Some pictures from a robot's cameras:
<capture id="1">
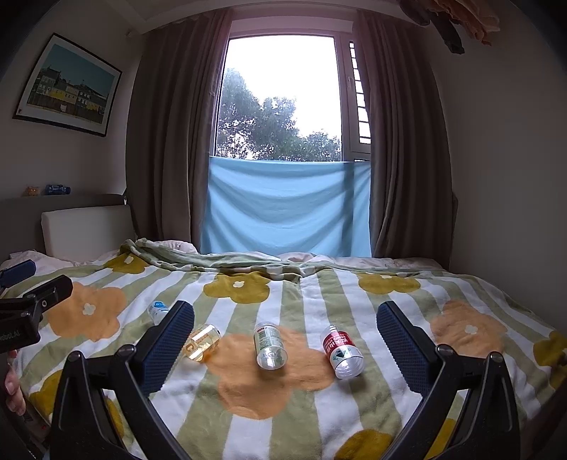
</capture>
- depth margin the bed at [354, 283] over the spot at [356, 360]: 40.6 cm.
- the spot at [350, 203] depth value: 133.8 cm.
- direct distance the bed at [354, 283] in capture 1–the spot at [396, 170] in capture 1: 76.2 cm.
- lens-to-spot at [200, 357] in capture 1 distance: 37.5 cm.
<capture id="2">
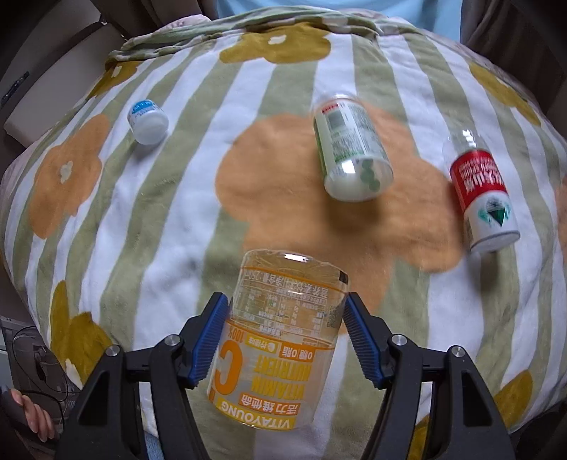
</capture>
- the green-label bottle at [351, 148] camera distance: 15.0 cm.
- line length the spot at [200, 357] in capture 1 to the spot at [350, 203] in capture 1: 122.6 cm.
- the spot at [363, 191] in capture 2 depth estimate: 17.6 cm.
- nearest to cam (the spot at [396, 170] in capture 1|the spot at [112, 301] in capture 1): The spot at [112, 301] in capture 1.
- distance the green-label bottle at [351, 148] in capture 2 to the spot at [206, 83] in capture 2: 32.9 cm.
